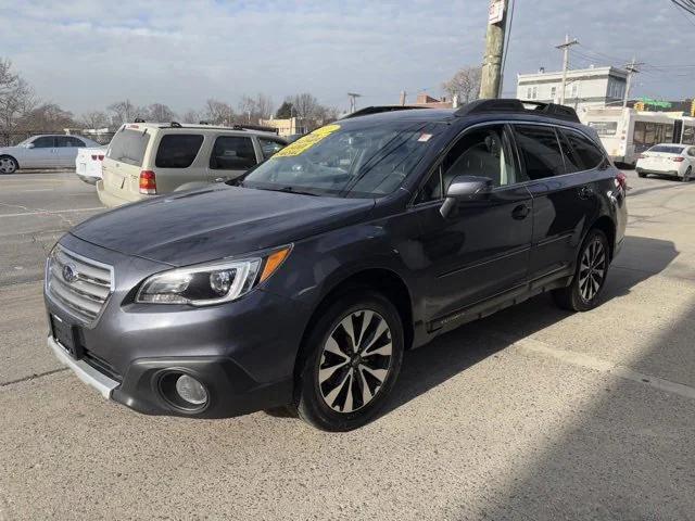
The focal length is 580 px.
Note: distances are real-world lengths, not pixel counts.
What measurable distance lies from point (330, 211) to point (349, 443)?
1.26m

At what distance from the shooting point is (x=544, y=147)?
16.0 ft

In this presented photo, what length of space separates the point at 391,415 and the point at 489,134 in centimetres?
215

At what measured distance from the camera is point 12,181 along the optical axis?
17484 millimetres

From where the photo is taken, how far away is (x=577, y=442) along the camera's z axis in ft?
10.5

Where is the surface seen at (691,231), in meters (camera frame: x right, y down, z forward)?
(6.27, -0.52, 10.64)

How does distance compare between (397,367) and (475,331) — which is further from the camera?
(475,331)

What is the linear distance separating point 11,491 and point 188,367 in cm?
102

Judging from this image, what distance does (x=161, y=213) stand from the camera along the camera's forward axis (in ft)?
11.2

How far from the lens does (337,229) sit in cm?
307

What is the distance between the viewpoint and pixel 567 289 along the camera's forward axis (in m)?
5.26

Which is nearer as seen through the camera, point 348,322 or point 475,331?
point 348,322

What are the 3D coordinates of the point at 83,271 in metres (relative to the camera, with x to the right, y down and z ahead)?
(-1.34, 0.06, 2.95)

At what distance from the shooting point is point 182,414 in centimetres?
275

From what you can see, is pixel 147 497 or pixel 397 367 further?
pixel 397 367

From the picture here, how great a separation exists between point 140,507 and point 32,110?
44790 mm

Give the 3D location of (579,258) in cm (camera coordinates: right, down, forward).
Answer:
(205, -1, 516)

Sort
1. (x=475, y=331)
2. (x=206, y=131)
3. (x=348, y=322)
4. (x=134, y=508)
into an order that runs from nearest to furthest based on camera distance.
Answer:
(x=134, y=508) < (x=348, y=322) < (x=475, y=331) < (x=206, y=131)

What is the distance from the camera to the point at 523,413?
3.51 metres

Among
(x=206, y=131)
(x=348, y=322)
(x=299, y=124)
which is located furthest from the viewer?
(x=299, y=124)

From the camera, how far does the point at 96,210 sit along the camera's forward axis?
38.4ft

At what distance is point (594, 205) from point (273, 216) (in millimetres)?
3367

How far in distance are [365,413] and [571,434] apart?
1.17 metres
